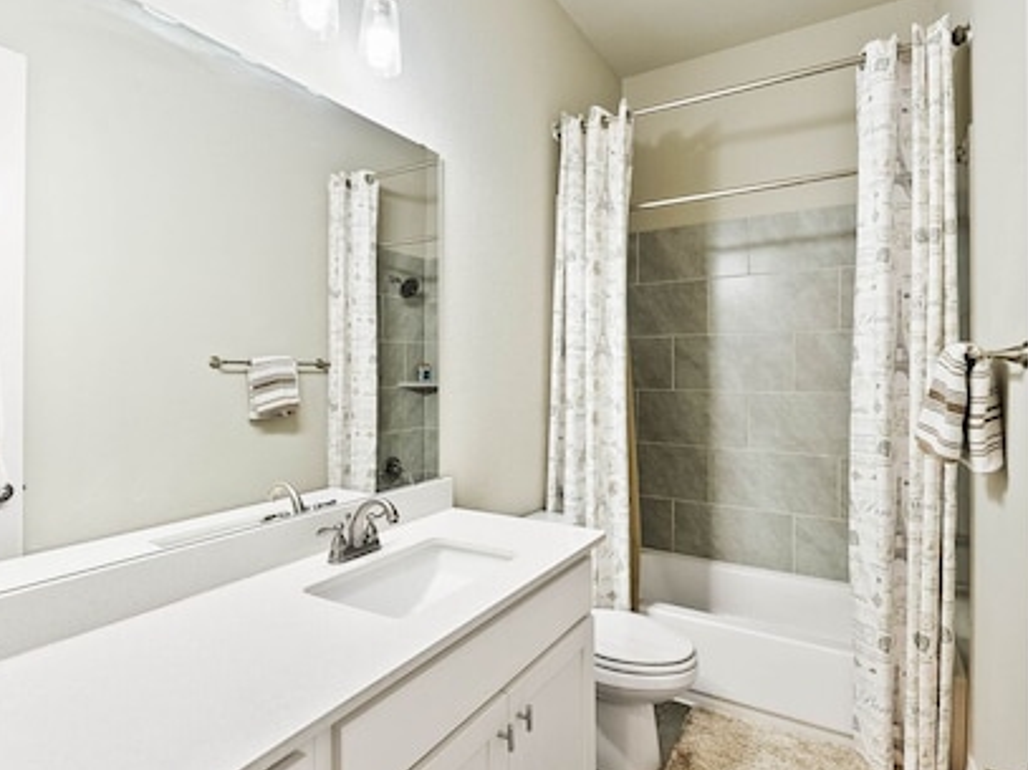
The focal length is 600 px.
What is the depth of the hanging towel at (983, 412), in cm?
142.2
